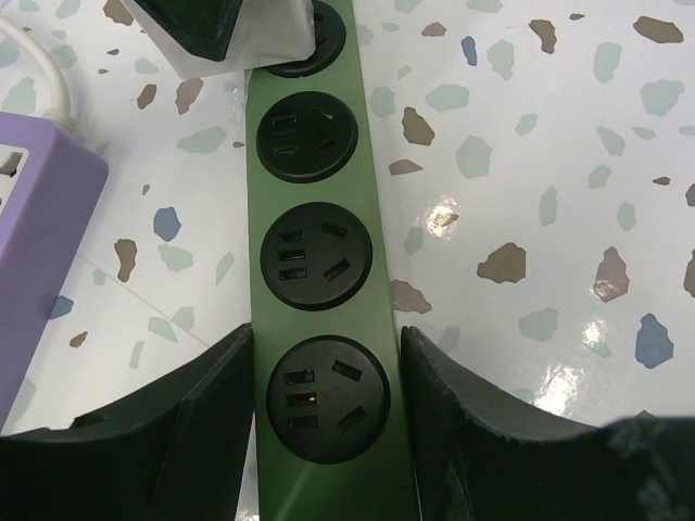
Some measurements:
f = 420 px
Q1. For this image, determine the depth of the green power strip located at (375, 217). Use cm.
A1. The camera is separated from the green power strip located at (375, 217) by 13.9 cm.

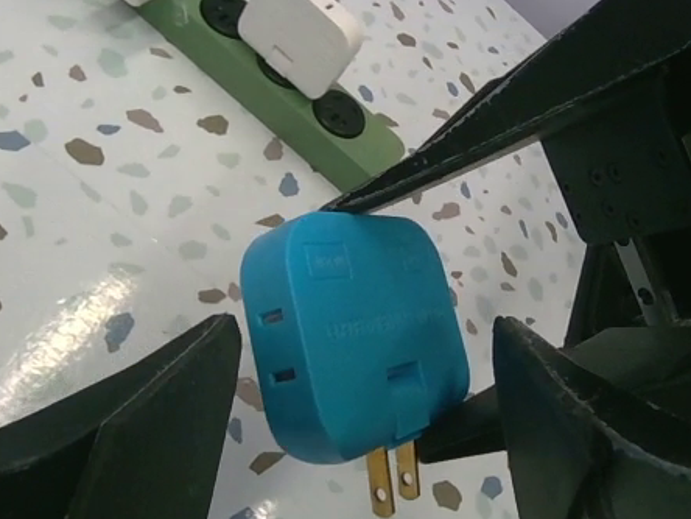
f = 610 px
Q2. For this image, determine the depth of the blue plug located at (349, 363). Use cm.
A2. The camera is separated from the blue plug located at (349, 363) by 13.5 cm.

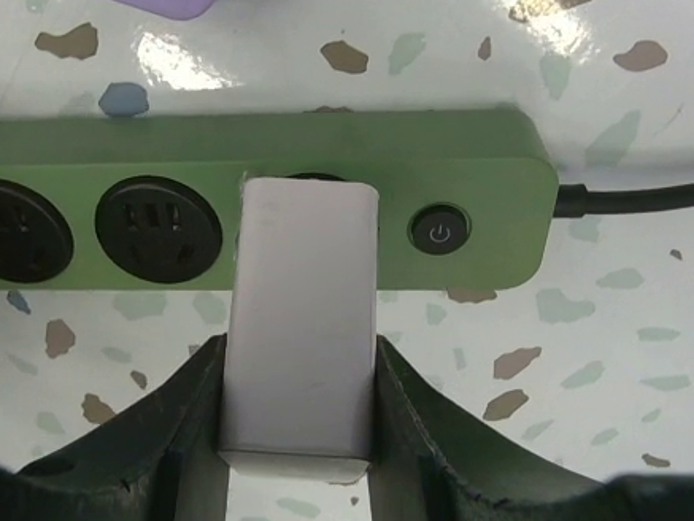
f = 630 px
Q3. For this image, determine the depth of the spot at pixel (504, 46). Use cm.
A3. The camera is separated from the spot at pixel (504, 46) by 18.0 cm.

